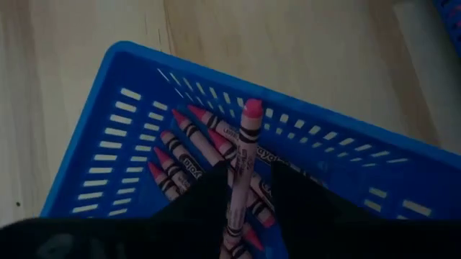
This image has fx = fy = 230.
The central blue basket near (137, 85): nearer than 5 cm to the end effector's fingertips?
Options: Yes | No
No
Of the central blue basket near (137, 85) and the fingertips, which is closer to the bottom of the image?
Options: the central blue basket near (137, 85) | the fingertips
the fingertips
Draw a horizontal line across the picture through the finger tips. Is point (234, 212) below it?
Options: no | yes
yes
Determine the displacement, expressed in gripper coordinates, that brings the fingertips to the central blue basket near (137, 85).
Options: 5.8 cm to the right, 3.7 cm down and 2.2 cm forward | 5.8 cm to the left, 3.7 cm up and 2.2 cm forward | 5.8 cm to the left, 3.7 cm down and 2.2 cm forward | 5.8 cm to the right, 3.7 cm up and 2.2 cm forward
5.8 cm to the left, 3.7 cm up and 2.2 cm forward
